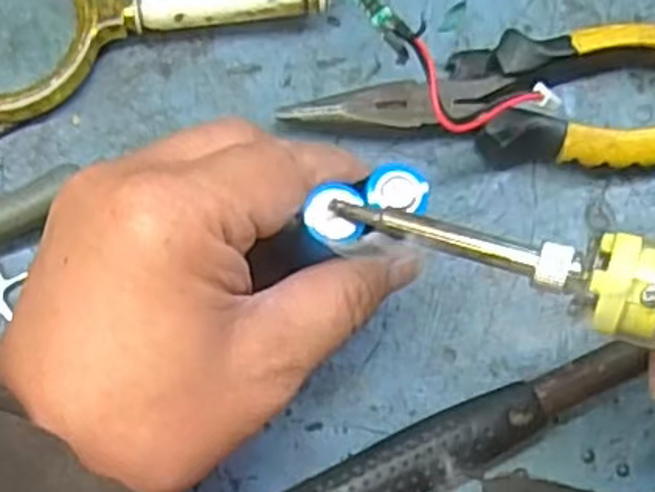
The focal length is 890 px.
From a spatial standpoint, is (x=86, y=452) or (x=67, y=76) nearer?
(x=86, y=452)

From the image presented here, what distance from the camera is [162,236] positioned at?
0.21m

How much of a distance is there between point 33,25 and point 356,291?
167 mm

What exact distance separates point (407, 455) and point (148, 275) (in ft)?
0.38

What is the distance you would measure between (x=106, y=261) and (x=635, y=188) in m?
0.21

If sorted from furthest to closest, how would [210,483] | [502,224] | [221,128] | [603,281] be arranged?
[502,224] → [210,483] → [221,128] → [603,281]

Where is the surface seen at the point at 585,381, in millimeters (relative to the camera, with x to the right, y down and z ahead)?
(84, 45, 298)

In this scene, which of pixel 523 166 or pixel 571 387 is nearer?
pixel 571 387

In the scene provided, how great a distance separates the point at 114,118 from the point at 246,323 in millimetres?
127

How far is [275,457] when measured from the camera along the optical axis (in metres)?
0.30

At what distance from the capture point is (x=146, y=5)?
1.040 feet

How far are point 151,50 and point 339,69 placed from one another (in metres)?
0.07

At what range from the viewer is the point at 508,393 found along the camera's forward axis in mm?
294

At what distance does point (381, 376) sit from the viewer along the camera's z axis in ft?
1.01

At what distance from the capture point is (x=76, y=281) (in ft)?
0.72

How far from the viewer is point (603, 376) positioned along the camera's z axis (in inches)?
11.77

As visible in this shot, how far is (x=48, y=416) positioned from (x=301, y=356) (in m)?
0.07

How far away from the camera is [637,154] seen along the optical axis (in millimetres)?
325

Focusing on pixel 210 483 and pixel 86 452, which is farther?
pixel 210 483

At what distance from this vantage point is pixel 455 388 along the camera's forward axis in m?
0.31

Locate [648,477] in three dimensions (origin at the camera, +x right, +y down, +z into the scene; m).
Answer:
(0.108, 0.079, 0.308)

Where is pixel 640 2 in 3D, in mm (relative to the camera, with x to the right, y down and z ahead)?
(117, -91, 354)

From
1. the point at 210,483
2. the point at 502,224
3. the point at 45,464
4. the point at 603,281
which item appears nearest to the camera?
the point at 45,464
